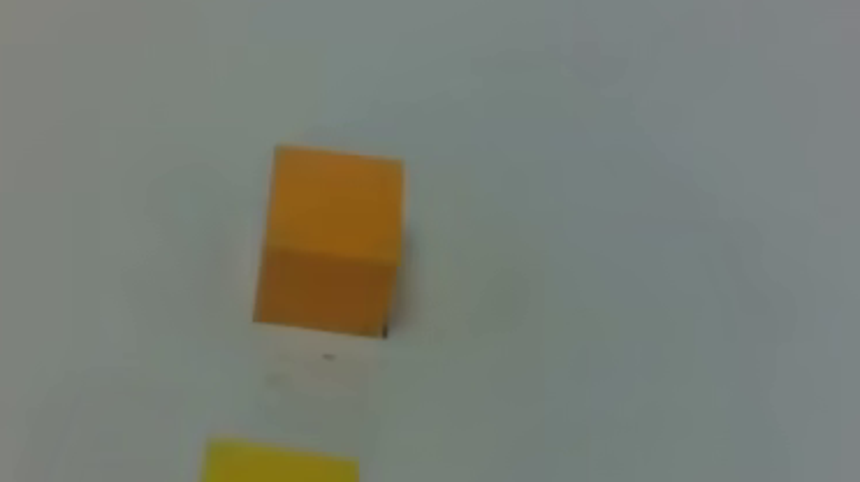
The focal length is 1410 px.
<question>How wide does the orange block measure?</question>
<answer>Around 4.1 centimetres.</answer>
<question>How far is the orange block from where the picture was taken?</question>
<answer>Around 41.6 centimetres.</answer>
